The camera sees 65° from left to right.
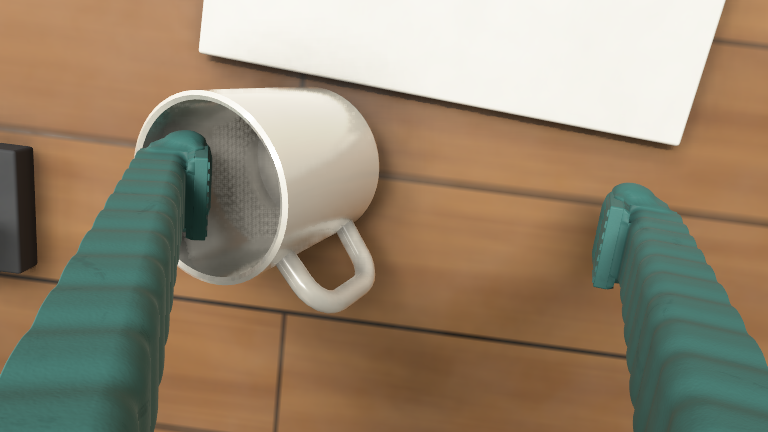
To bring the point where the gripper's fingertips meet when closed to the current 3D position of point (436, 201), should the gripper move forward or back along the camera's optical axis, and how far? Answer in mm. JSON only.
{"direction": "forward", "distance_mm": 68}

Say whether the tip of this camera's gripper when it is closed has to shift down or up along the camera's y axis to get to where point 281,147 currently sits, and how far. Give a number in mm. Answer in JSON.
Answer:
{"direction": "up", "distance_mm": 22}

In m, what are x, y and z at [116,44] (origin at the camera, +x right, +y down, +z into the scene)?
(-0.160, -0.103, 0.358)

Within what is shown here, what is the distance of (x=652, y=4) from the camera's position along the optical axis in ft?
1.054

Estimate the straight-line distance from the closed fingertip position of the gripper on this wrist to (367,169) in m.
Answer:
0.031

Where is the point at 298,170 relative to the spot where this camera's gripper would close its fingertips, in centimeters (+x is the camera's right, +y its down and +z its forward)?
(-4.7, -1.3, -4.2)

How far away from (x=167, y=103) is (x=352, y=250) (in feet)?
0.391

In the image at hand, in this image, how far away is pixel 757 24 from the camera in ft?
1.098

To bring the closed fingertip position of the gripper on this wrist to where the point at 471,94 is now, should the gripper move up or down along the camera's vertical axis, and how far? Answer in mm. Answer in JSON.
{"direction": "up", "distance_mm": 62}

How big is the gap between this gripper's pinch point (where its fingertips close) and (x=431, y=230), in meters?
0.078

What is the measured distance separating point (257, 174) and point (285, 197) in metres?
0.120

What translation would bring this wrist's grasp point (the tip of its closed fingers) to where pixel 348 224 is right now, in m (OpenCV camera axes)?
(-0.030, 0.012, 0.025)

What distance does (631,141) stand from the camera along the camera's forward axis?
0.355 metres

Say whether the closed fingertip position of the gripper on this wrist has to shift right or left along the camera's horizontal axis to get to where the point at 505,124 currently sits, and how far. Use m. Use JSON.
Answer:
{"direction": "right", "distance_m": 0.062}

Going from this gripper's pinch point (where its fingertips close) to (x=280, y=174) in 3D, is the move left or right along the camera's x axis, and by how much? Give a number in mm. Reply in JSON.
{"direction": "left", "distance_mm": 53}

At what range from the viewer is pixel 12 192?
0.367 meters

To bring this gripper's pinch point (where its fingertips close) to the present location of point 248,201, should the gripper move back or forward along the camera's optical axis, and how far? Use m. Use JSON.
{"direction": "forward", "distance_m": 0.049}

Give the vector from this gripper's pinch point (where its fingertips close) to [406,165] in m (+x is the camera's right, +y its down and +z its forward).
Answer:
(0.004, -0.024, 0.064)

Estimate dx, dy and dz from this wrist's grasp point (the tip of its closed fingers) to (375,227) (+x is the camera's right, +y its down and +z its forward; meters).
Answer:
(-0.016, 0.014, 0.075)

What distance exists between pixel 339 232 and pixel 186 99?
4.26 inches
